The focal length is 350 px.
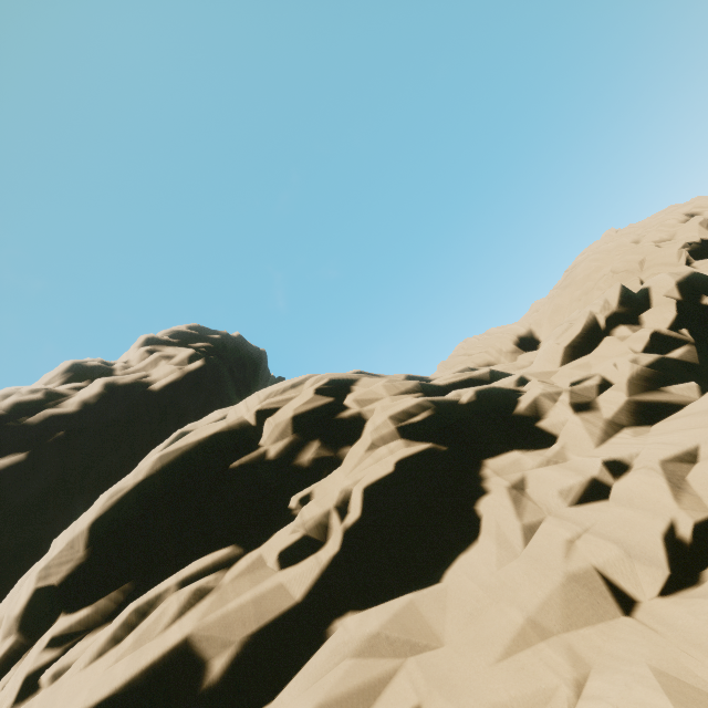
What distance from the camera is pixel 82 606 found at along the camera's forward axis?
9594 mm

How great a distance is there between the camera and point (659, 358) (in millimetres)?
11977

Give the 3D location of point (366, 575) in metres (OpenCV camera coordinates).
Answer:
(0.32, 5.64, 9.01)

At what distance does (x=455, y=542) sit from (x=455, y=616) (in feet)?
6.44

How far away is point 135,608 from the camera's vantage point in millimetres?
8859

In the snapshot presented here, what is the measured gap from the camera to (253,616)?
8.30 meters

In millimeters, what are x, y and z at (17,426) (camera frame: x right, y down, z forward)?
(-23685, 5095, 24891)

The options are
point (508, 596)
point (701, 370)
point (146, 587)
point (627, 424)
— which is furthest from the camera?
point (701, 370)

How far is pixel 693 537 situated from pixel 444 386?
28.9 feet

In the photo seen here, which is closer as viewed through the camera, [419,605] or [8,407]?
[419,605]

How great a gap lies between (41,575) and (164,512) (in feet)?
11.0

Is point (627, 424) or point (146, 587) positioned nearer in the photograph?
point (146, 587)

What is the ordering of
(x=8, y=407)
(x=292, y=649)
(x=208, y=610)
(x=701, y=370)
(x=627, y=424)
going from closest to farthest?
(x=292, y=649)
(x=208, y=610)
(x=627, y=424)
(x=701, y=370)
(x=8, y=407)

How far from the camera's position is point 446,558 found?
30.0ft

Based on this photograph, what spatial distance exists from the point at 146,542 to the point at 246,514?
293 cm

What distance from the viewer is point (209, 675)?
24.5 ft

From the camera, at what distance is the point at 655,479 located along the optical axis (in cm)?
821

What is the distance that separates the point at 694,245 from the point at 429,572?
70.9ft

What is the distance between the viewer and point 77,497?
23.2m

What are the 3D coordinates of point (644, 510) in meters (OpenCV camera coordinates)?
(6.39, 3.45, 7.79)

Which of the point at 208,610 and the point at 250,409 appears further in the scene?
the point at 250,409

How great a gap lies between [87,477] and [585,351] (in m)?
30.4

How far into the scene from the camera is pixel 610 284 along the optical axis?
66.3ft
